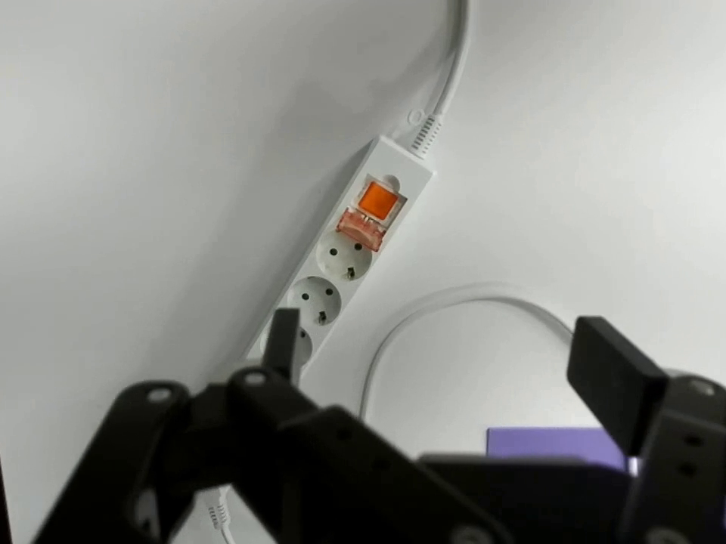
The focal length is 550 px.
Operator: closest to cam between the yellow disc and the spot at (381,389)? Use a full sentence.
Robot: I'd need a view that shows the yellow disc, and this one doesn't.
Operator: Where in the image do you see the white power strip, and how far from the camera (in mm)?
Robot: (351,252), 401 mm
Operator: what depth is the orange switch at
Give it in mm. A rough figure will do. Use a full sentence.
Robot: The distance from the camera to the orange switch is 387 mm.
